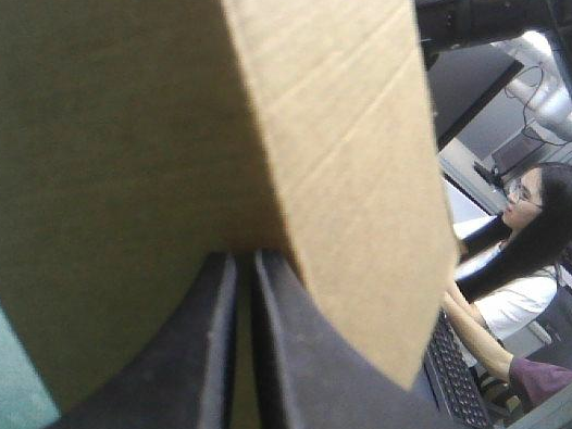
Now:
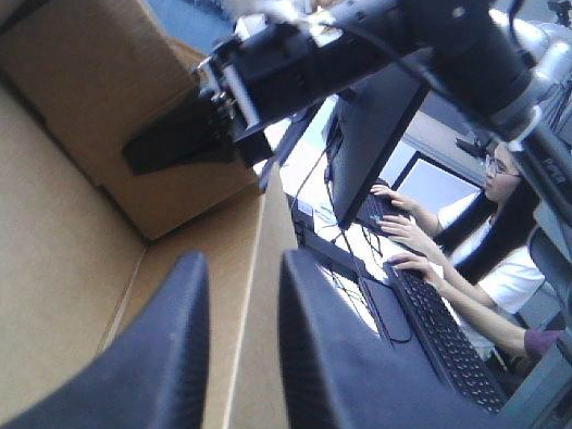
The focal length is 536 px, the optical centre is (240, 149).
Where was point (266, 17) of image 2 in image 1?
out of view
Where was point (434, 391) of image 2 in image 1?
on the gripper
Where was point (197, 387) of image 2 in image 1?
on the gripper
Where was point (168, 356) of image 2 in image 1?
on the gripper
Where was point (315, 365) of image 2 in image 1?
on the gripper
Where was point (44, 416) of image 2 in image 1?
on the gripper
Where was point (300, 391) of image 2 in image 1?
on the gripper
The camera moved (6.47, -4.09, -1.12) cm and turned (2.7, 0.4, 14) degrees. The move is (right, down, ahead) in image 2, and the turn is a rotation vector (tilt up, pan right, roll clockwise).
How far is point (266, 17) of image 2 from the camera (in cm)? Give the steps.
Same point in image 1: out of view, so can't triangulate
Estimated depth ≈ 32.5 cm
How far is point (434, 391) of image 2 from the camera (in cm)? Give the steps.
Same point in image 1: it moves with the camera, so can't triangulate
Estimated depth ≈ 6.7 cm
